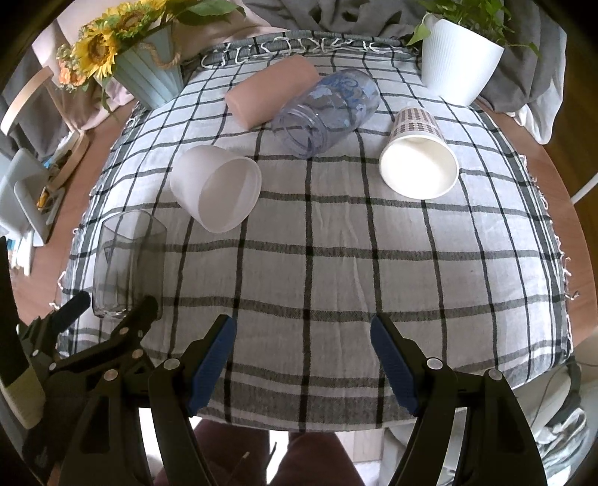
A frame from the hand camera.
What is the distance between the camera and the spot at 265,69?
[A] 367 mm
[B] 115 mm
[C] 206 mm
[C]
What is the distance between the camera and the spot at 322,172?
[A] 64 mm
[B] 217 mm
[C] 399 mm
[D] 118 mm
[B]
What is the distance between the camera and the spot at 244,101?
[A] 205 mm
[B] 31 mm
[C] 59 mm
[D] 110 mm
[A]
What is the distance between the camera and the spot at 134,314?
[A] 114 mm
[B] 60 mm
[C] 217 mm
[A]
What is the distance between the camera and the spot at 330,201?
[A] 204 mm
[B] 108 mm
[A]
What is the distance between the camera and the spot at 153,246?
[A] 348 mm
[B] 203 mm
[B]
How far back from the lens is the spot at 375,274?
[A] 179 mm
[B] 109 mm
[A]
